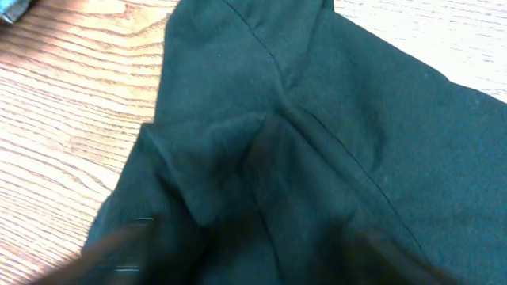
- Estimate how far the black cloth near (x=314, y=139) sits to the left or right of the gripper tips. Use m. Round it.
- Just about 0.04 m right.
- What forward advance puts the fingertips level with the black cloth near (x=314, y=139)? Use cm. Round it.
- Still 7 cm.
